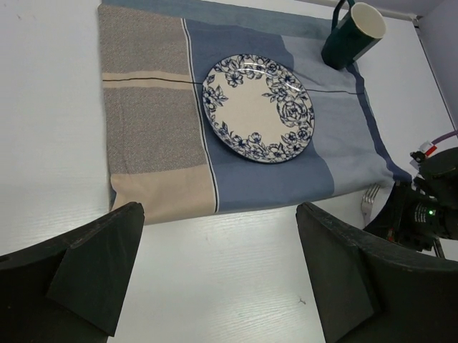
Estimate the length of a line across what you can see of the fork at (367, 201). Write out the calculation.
Physical size: about 7.0 cm
Edge pixels: (363, 219), (373, 184)
Size in the image = sqrt((373 - 363)^2 + (219 - 184)^2) = 36 px
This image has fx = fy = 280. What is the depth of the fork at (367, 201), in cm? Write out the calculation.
Distance = focal length * physical size / size in the image = 280 * 7.0 / 36 = 54.4 cm
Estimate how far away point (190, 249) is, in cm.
40.5
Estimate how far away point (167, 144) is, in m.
0.432
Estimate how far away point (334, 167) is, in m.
0.503
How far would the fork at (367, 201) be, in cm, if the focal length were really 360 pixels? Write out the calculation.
Distance = focal length * physical size / size in the image = 360 * 7.0 / 36 = 70.0 cm
